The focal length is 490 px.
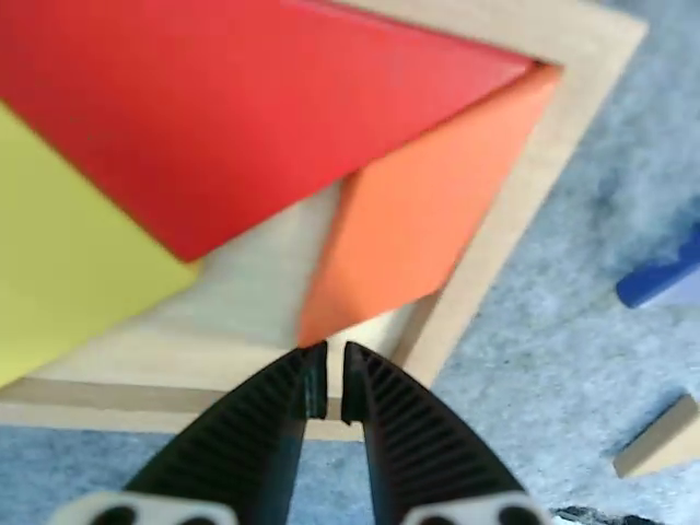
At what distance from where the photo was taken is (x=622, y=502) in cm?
22.2

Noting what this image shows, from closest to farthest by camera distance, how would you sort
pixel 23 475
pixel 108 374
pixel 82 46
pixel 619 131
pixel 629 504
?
pixel 82 46 < pixel 619 131 < pixel 108 374 < pixel 23 475 < pixel 629 504

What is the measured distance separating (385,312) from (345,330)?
0.016 meters

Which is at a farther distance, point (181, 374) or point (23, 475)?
point (23, 475)

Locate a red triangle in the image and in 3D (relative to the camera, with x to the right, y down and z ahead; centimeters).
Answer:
(242, 108), at (-1.8, -2.4, 7.6)

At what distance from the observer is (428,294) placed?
115 millimetres

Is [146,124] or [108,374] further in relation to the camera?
[108,374]

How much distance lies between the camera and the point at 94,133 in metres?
0.076

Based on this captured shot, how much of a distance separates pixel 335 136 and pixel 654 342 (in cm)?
11.7

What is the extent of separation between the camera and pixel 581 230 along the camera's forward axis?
111mm

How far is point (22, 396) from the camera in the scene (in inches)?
4.77

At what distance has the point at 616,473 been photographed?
0.654 feet

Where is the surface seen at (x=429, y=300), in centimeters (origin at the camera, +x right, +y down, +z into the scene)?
(1.5, 0.9, 11.4)

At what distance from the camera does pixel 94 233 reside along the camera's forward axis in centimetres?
8.8

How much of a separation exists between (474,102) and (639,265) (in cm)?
6.7

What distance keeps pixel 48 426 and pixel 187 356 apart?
4.1 centimetres

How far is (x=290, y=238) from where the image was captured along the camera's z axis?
0.343 ft

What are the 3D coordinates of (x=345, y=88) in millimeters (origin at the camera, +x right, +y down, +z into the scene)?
(-3, -27, 75)
